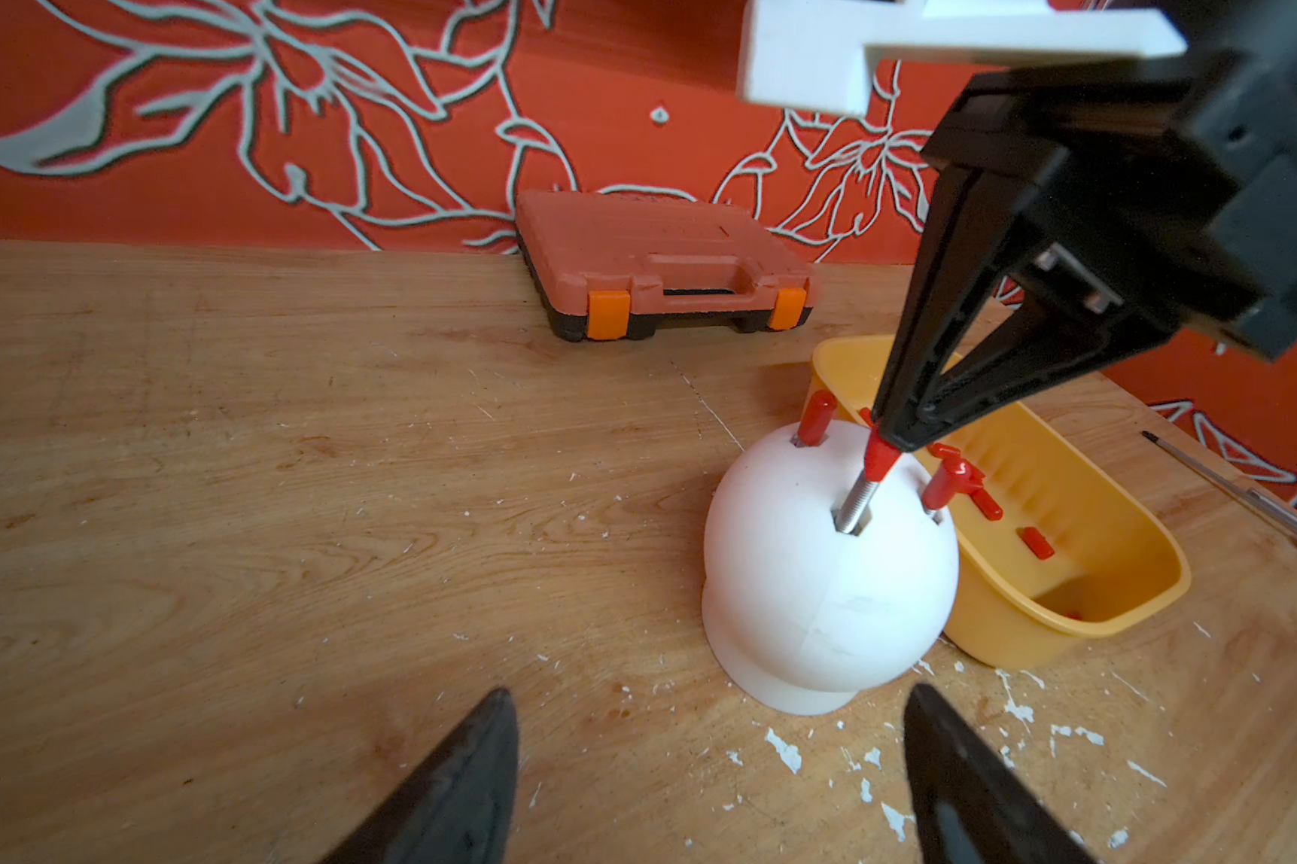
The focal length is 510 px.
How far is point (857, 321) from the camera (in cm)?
59.5
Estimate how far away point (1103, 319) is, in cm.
14.4
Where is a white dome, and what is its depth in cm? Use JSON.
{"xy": [828, 582], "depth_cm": 19.0}
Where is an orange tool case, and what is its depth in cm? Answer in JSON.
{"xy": [654, 261], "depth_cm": 44.5}
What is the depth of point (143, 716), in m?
0.190
